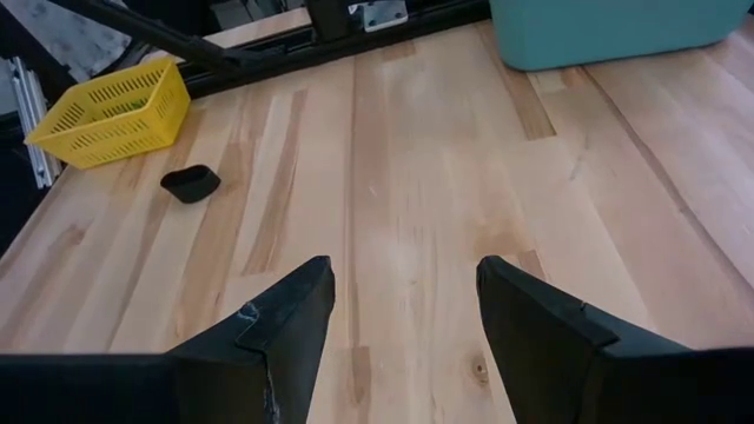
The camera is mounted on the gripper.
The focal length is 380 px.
Nearest to the fingers out of the teal basket at (556, 33) and the yellow basket at (113, 119)? -> That would be the teal basket.
